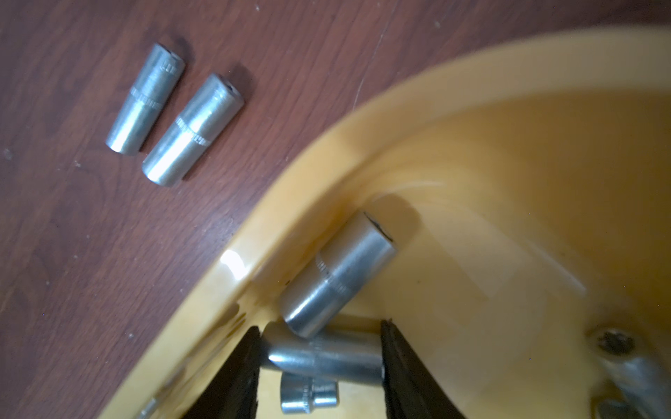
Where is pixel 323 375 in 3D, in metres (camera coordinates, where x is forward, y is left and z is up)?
(0.089, 0.001, -0.060)

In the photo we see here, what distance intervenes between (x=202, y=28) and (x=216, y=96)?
0.104 ft

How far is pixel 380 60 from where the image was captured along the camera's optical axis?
0.09m

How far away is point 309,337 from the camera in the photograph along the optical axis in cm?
9.0

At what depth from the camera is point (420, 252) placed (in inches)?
3.61

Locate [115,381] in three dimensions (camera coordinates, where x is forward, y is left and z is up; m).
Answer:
(0.126, 0.113, -0.087)

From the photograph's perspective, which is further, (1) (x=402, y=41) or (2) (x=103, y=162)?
(2) (x=103, y=162)

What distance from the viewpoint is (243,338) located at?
3.42 inches

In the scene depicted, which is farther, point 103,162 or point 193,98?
point 103,162

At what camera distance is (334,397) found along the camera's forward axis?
0.09 m

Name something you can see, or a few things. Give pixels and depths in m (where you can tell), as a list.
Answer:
- socket (327, 357): 0.088 m
- storage box (345, 138)

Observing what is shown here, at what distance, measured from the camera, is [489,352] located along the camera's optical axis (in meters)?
0.09

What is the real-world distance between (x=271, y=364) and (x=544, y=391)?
105 mm

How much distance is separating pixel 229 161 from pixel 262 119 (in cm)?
2.2

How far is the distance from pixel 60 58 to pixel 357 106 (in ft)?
0.45

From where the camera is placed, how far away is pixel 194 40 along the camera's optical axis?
9.6cm

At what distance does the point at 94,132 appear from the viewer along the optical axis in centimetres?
10.8
